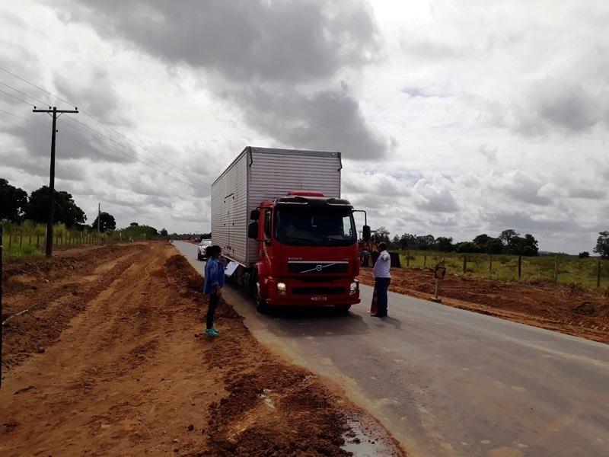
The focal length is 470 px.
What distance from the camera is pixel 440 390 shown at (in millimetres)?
6070

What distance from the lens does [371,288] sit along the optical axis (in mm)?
19594

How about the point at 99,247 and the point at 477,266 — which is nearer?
the point at 477,266

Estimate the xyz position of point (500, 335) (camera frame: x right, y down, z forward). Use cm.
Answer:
(412, 225, 993)

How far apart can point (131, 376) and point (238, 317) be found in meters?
4.31

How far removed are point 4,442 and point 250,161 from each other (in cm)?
884

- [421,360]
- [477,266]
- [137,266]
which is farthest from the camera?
[477,266]

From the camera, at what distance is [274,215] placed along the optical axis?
433 inches

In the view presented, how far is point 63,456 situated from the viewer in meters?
4.37

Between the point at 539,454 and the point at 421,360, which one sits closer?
the point at 539,454

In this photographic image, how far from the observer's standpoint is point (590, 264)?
119 feet

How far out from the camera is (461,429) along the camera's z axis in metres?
4.90

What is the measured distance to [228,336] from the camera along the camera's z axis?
8.98m

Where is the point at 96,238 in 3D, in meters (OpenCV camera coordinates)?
(-25.44, 1.26, 57.78)

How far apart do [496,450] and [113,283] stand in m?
17.7

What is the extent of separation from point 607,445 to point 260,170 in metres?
9.85

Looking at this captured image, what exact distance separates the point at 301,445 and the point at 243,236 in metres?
9.27

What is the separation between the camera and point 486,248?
7700 cm

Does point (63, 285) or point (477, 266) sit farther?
point (477, 266)

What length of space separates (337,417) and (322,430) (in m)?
0.45

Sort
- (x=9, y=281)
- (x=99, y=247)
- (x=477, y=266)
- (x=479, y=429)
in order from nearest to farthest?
(x=479, y=429) → (x=9, y=281) → (x=477, y=266) → (x=99, y=247)

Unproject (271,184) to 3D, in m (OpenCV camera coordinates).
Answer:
(-0.90, -1.19, 12.83)

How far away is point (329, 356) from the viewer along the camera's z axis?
307 inches
